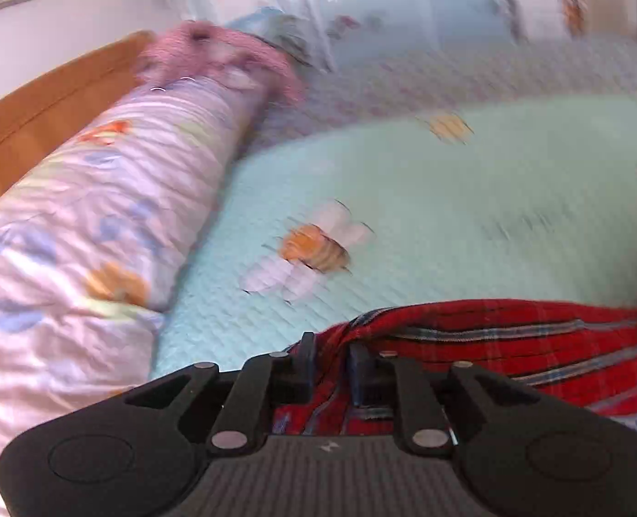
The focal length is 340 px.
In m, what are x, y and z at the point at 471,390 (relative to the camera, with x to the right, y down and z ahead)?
(0.039, 0.034, 0.074)

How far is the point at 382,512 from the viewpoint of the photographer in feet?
0.127

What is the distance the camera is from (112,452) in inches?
1.85

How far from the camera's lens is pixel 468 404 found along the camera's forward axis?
71 mm

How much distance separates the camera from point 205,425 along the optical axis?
72mm

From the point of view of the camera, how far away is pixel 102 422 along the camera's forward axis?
0.055 metres

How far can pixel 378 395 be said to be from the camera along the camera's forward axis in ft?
0.314

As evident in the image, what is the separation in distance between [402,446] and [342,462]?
0.49 inches

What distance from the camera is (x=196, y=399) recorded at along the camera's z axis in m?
0.072

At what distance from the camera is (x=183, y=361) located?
35.0cm

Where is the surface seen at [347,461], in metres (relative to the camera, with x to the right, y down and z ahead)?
(0.005, 0.036, 0.052)

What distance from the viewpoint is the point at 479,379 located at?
0.083 meters

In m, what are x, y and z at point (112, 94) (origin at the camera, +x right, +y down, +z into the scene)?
(-0.548, -0.430, 0.687)

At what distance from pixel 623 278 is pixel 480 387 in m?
0.290

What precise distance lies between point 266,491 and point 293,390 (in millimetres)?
50

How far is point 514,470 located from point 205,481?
0.052m

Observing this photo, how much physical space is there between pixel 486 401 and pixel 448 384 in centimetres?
1.9

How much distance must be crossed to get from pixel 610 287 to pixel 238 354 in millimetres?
379
